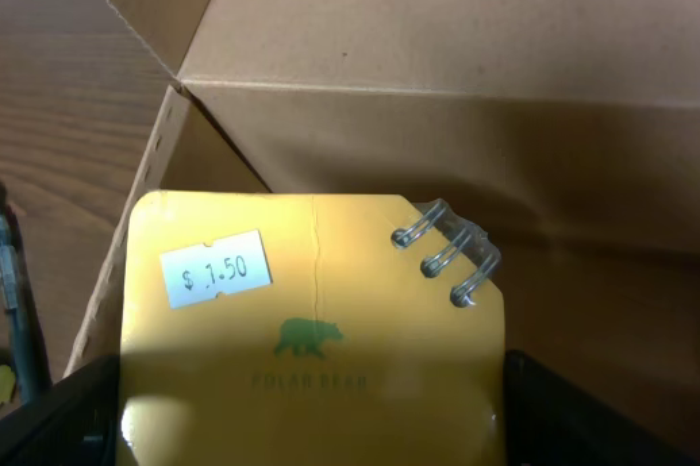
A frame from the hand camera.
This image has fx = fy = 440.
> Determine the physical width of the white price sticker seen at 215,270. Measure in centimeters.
1.0 cm
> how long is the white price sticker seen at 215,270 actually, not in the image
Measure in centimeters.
2.0 cm
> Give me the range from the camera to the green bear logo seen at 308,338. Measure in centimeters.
8.4 cm
